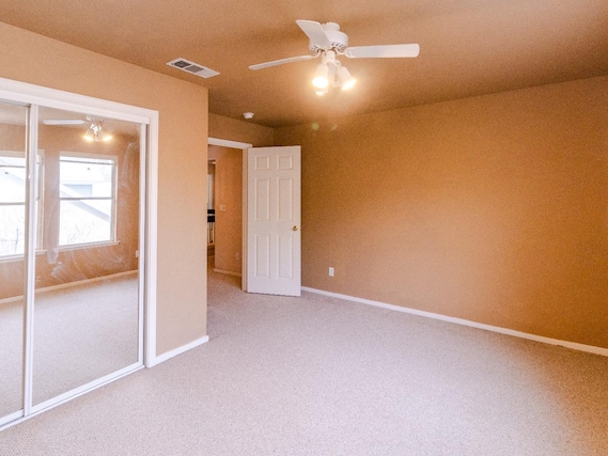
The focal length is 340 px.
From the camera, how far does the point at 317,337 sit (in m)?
3.51

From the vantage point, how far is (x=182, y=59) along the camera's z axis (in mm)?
2703

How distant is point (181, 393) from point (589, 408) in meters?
2.84

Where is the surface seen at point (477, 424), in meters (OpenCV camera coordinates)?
(1.10, 1.25, 2.14)

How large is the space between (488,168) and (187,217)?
10.5 ft

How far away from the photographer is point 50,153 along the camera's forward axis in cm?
246

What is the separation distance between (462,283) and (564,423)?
73.0 inches

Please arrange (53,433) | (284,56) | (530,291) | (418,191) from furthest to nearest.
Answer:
(418,191)
(530,291)
(284,56)
(53,433)

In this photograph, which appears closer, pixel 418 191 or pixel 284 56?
pixel 284 56

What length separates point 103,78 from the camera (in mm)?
2628

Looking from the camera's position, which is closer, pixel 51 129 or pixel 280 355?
pixel 51 129

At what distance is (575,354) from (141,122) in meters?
4.40

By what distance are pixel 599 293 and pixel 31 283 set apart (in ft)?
15.3

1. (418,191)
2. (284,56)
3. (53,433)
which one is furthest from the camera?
(418,191)

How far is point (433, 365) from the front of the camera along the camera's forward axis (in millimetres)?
2905

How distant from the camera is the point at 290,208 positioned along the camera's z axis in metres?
4.97

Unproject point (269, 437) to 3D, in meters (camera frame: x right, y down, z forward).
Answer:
(-0.20, 1.26, 2.03)

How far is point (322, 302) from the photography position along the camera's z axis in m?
4.71

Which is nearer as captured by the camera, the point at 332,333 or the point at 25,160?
the point at 25,160

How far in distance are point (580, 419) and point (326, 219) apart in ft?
11.5

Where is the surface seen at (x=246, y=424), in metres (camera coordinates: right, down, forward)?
(-0.37, 1.25, 2.15)

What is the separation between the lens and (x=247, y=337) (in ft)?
11.5

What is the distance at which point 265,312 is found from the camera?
430 cm
